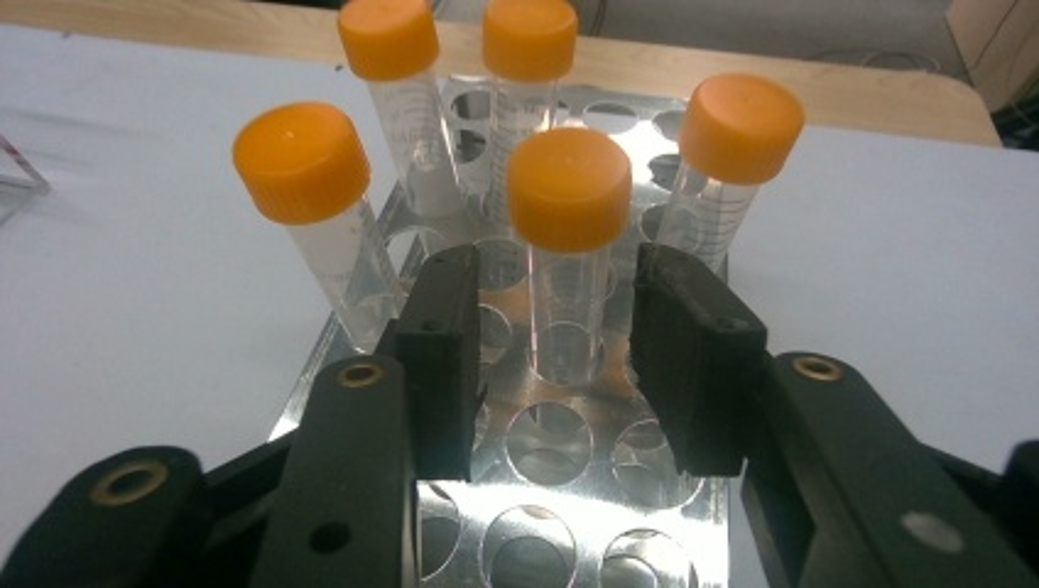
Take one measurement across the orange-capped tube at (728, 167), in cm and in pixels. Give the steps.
Physical size ≈ 1.7 cm
Endpoints: (678, 141), (758, 184)
Apparent size = √((758 - 678)² + (184 - 141)²) = 91 px
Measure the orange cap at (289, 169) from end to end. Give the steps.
Physical size ≈ 2.0 cm
Endpoints: (247, 190), (357, 136)
Apparent size = √((357 - 247)² + (190 - 136)²) = 123 px
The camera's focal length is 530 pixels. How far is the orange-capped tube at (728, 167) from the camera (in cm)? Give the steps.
Distance from the camera = focal length × physical size / apparent size = 530 × 1.7 / 91 = 9.9 cm
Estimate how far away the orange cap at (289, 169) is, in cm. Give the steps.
Distance from the camera = focal length × physical size / apparent size = 530 × 2.0 / 123 = 8.6 cm
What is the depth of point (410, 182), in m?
0.145
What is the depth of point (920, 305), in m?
0.228
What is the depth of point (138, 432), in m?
0.195
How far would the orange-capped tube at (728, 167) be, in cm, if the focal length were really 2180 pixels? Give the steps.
Distance from the camera = focal length × physical size / apparent size = 2180 × 1.7 / 91 = 40.7 cm
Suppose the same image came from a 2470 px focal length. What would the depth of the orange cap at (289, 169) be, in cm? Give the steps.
Distance from the camera = focal length × physical size / apparent size = 2470 × 2.0 / 123 = 40.2 cm
